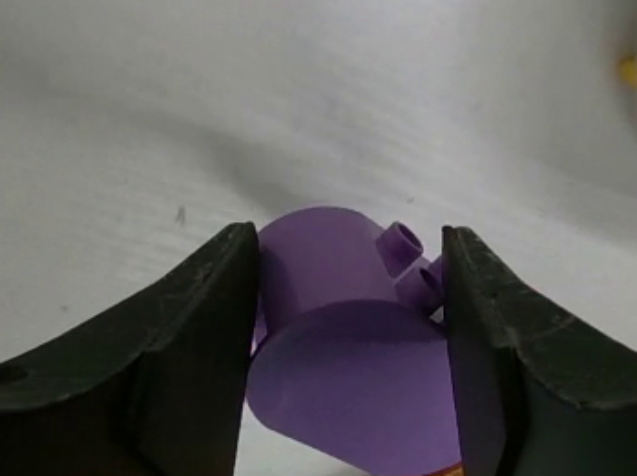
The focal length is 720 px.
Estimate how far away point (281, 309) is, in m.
0.133
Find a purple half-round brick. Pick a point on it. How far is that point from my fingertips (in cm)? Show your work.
Where the fingertips would meet: at (347, 241), depth ≈ 14.9 cm
Purple half-round brick: at (347, 376), depth ≈ 13.7 cm
Forward = object depth - fingertip depth = 13.7 - 14.9 = -1.2 cm
Right of the fingertips ≈ 0.0 cm
Down from the fingertips ≈ 2.5 cm
Straight-line distance = √(forward² + right² + down²) = √((-1.2)² + 0.0² + 2.5²) = 2.8 cm
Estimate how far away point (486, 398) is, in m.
0.092
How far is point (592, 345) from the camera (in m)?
0.083
